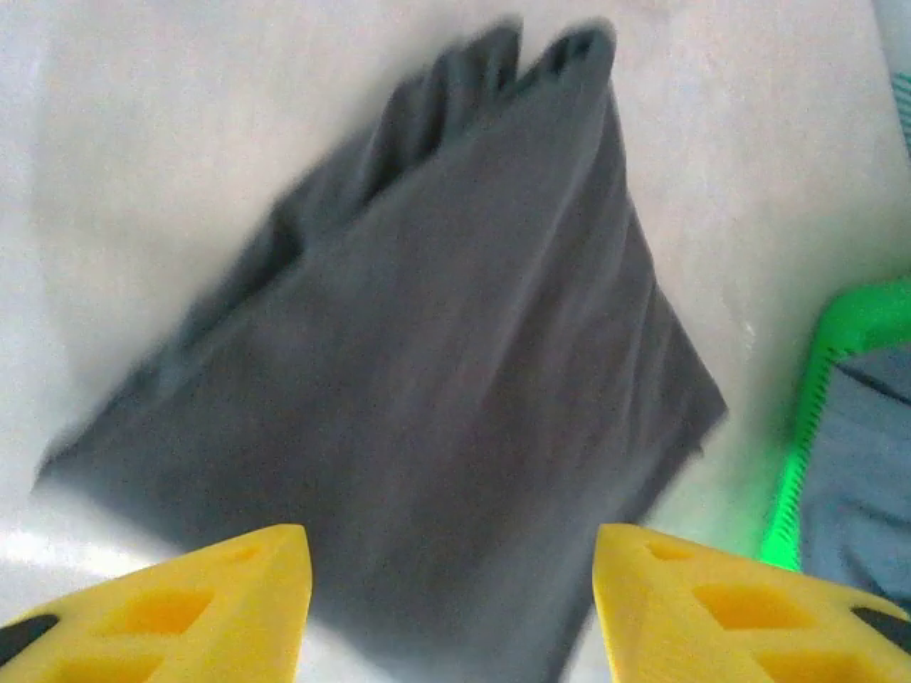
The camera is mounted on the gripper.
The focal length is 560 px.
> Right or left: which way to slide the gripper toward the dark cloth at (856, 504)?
Pretty sure it's right.
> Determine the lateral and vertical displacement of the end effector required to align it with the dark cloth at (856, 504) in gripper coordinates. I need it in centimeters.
The gripper should go 25.1 cm to the right and 16.5 cm down.
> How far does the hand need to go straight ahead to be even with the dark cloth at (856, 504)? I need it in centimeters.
It's 19.3 cm.
